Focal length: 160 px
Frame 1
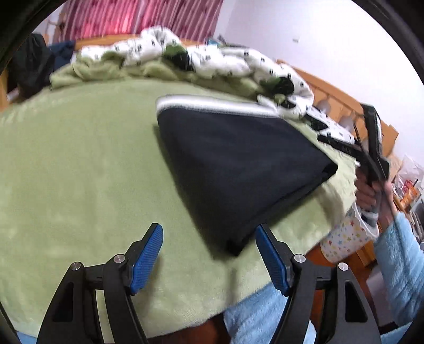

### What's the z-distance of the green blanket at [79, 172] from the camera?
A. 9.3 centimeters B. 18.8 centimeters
B

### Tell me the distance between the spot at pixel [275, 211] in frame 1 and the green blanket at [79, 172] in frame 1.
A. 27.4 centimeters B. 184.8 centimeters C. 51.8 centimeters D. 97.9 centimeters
A

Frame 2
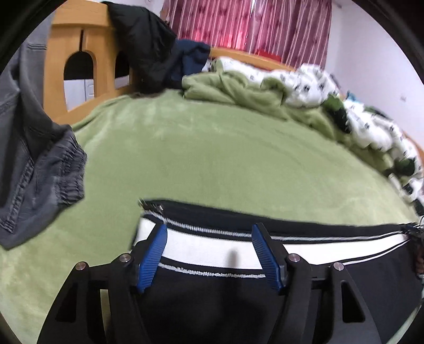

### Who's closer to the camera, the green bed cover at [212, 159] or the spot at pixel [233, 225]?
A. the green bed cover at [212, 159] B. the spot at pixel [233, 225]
B

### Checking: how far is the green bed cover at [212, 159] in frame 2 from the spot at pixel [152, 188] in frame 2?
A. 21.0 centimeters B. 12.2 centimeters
B

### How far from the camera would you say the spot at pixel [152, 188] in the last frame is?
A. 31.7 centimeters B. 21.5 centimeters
B

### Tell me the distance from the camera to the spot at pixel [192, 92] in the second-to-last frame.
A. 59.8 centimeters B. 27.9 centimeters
A

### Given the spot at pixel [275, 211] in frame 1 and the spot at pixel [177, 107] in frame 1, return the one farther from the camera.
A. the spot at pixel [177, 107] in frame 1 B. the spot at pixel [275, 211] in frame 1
A

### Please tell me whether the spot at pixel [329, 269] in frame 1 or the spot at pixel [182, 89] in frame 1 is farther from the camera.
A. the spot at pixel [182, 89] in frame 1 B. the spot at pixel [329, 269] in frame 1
A

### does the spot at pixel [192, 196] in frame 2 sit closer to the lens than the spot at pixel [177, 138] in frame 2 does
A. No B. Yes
B

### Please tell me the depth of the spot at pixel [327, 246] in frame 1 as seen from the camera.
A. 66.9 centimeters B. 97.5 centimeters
A

